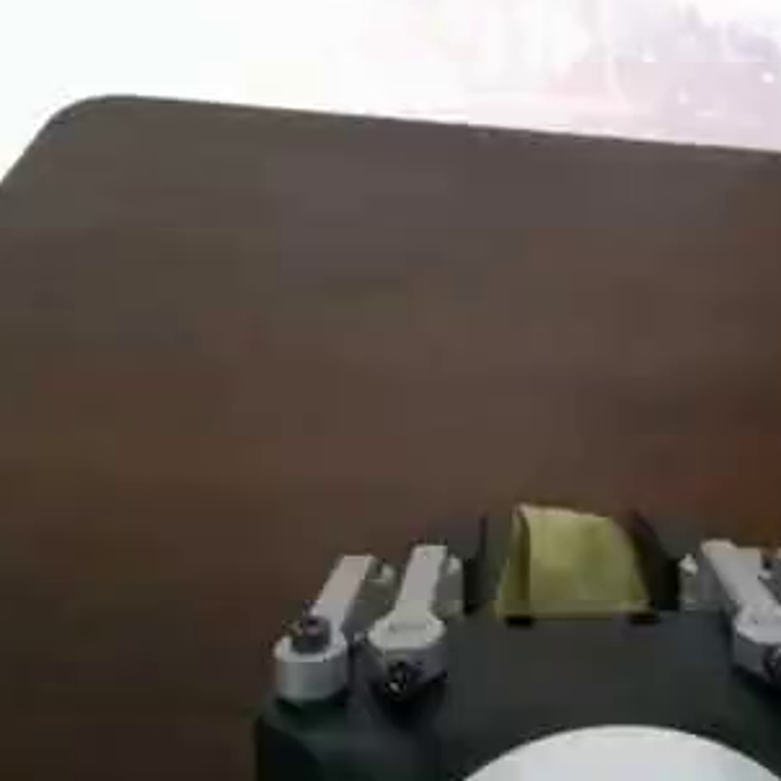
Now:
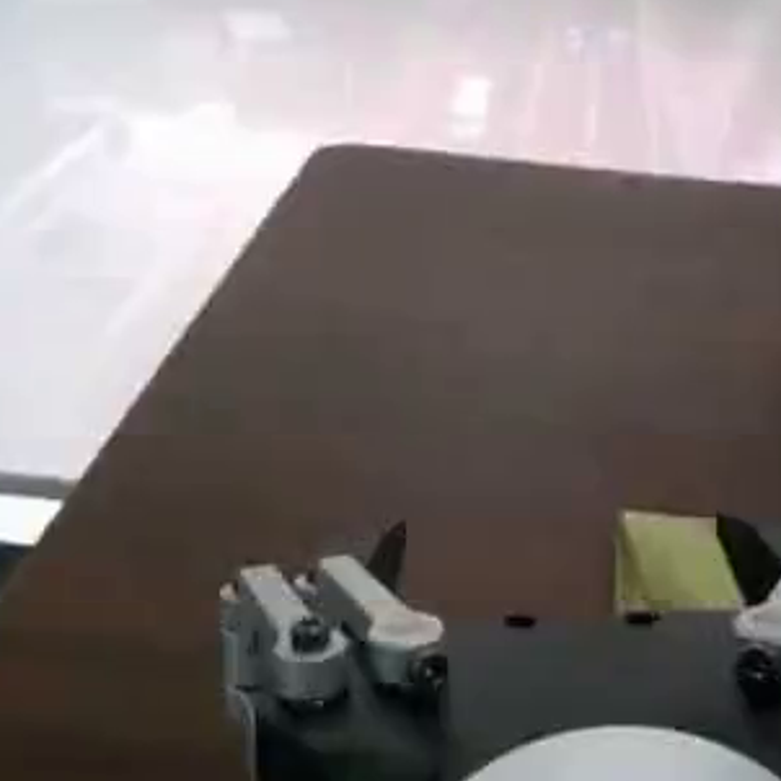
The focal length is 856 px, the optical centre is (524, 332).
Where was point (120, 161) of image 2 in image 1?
out of view
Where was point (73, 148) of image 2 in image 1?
out of view
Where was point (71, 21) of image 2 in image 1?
out of view
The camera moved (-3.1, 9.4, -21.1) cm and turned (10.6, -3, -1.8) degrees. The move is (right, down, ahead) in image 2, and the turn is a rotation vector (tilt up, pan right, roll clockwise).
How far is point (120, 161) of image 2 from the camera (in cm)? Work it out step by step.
Same point in image 1: out of view, so can't triangulate
Estimated depth ≈ 78.7 cm
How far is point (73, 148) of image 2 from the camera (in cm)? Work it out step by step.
Same point in image 1: out of view, so can't triangulate
Estimated depth ≈ 78.4 cm
